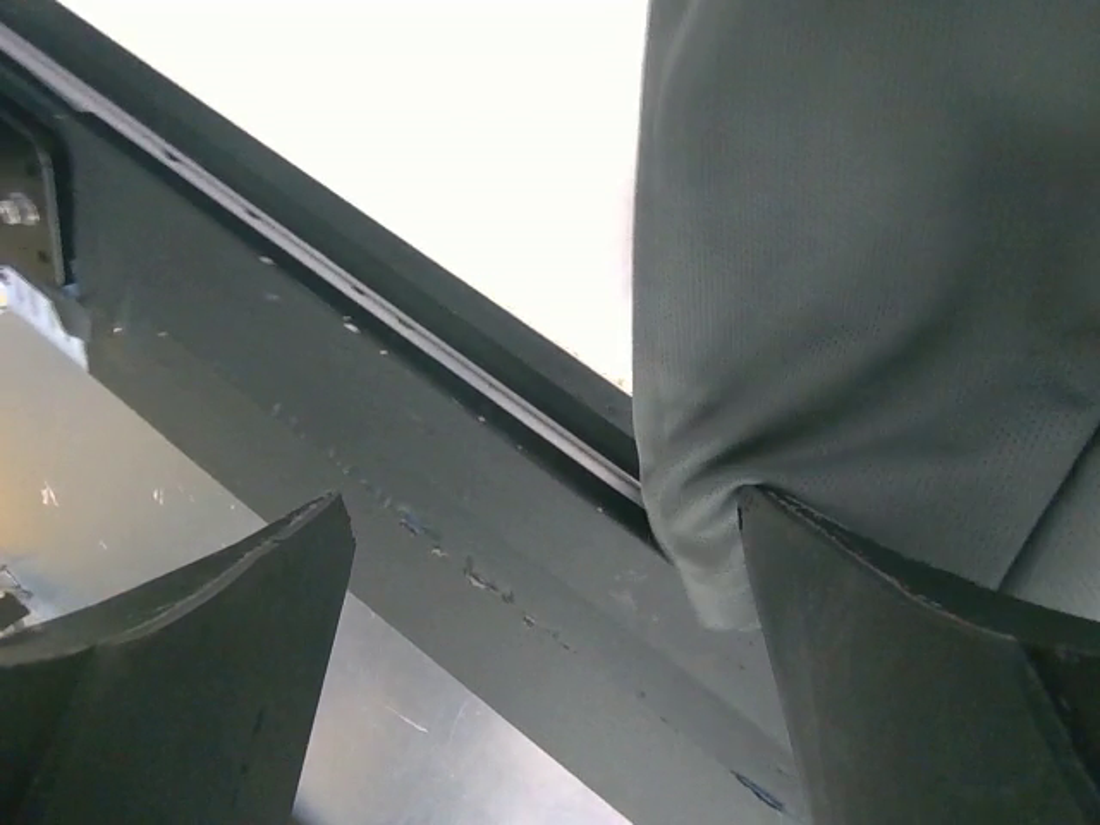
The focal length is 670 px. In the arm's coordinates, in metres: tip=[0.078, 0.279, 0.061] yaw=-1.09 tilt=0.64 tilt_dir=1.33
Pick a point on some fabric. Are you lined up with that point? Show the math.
Fabric: at (868, 207)
Spot straight below the gripper: (634, 408)
Gap right in the image ≈ 0.052 m
Gap up in the image ≈ 0.063 m
Image right, in the arm's axes = (cos(yaw), sin(yaw)) = (cos(-1.09), sin(-1.09)) = (0.462, -0.887)
Image up, in the arm's axes = (-sin(yaw), cos(yaw)) = (0.887, 0.462)
Move = gap right × image right + gap up × image up = 0.052 × (0.462, -0.887) + 0.063 × (0.887, 0.462) = (0.080, -0.017) m
New position = tip + move = (0.078, 0.279) + (0.080, -0.017) = (0.158, 0.262) m
Length of the move = √(0.080² + (-0.017)²) = 0.082 m
Lined up (within 0.02 m)? 0.082 ≥ 0.02, so no
